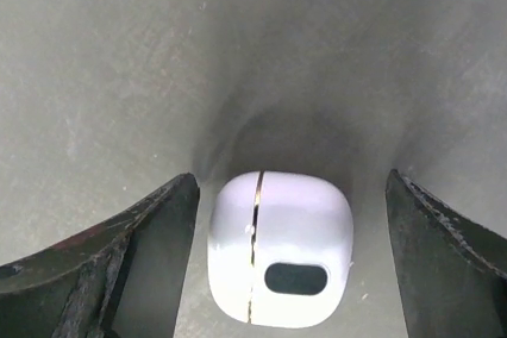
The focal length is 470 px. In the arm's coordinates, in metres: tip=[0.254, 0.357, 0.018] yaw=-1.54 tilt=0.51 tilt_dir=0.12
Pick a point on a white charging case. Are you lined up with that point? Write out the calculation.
White charging case: at (281, 235)
Spot straight below the gripper: (291, 182)
Error right in the image ≈ -0.001 m
Error up in the image ≈ -0.008 m
Image right, in the arm's axes = (cos(yaw), sin(yaw)) = (cos(-1.54), sin(-1.54)) = (0.031, -1.000)
Image up, in the arm's axes = (-sin(yaw), cos(yaw)) = (1.000, 0.031)
Move = error right * image right + error up * image up = -0.001 * (0.031, -1.000) + (-0.008) * (1.000, 0.031) = (-0.008, 0.001) m
Target = tip + move = (0.254, 0.357) + (-0.008, 0.001) = (0.246, 0.358) m
Length of the move = sqrt((-0.008)^2 + 0.001^2) = 0.008 m
Lined up (within 0.02 m)? 0.008 < 0.02, so yes
